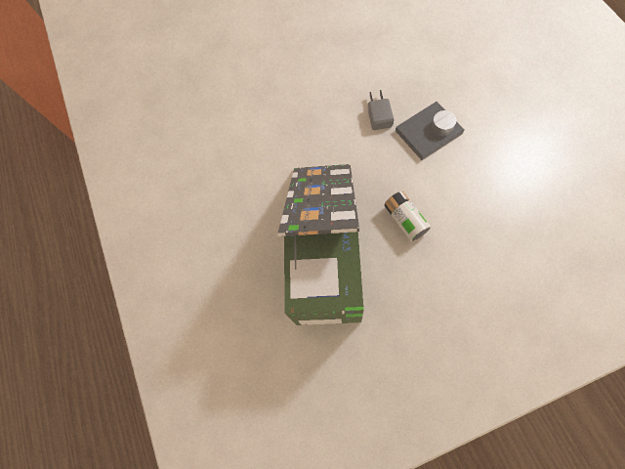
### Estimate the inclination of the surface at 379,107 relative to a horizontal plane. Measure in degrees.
0 degrees

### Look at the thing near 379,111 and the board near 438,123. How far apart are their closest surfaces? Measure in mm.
6mm

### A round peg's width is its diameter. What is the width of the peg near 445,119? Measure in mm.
25mm

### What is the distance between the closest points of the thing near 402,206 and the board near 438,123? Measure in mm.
53mm

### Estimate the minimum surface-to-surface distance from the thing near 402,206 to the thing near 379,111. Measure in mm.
92mm

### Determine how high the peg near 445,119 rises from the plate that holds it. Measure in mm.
14mm

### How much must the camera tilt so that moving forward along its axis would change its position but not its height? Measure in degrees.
70 degrees

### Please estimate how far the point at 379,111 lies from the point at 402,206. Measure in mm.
128mm

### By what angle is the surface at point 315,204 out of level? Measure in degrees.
43 degrees

